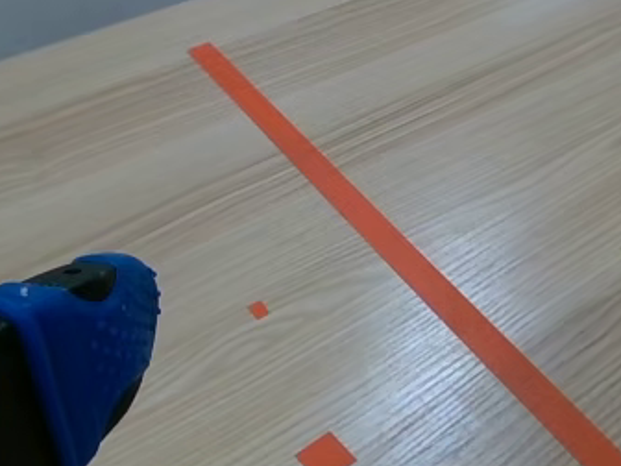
At what distance from the camera does the surface at <36, 191> appear? -> about 45.2cm
So how far away from us is the surface at <376, 376> in this picture? -> about 35.2cm
distance from camera to the surface at <409, 98>? -> about 49.9cm
Which is closer to where the photo was taken from, the surface at <152, 254> or the surface at <224, 132>? -> the surface at <152, 254>
What distance separates the surface at <152, 254> from the surface at <246, 283>? -> about 5.8cm
